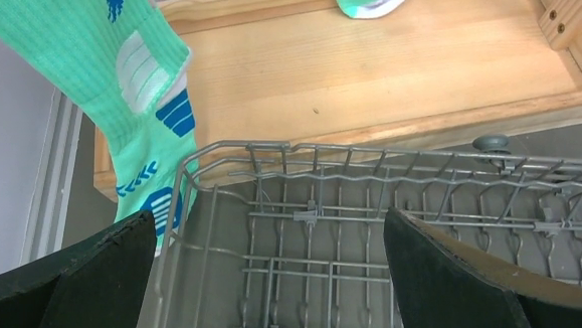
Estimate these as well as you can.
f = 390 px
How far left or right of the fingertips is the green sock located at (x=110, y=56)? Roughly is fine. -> left: 0.09 m
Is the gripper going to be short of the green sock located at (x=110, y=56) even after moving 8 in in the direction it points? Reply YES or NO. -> NO
